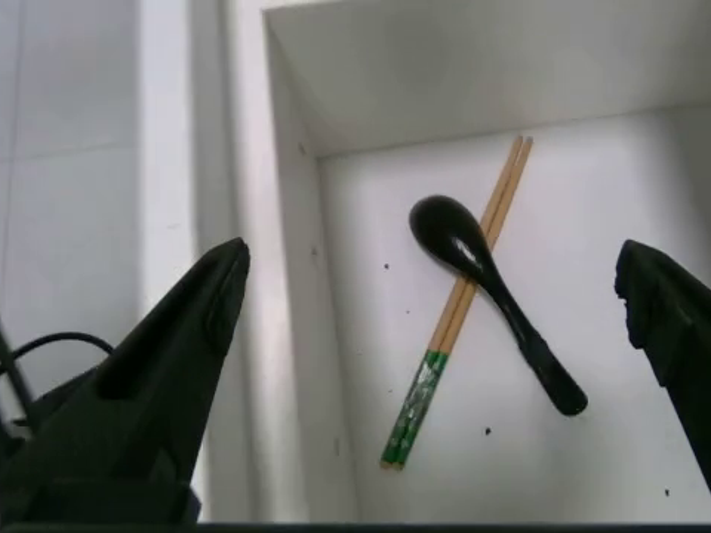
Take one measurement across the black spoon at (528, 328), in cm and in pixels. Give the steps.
True size: about 14.6 cm
Opposite edges: (421, 200), (586, 398)
Size in the image = sqrt((586 - 421)^2 + (398 - 200)^2) = 258 px
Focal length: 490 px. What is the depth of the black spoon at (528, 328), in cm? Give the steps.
Distance = focal length * true size / size in the image = 490 * 14.6 / 258 = 27.7 cm
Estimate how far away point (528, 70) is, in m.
0.27
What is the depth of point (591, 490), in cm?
25.2
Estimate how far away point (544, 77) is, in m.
0.28
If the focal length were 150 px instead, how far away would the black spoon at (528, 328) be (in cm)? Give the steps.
Distance = focal length * true size / size in the image = 150 * 14.6 / 258 = 8.5 cm
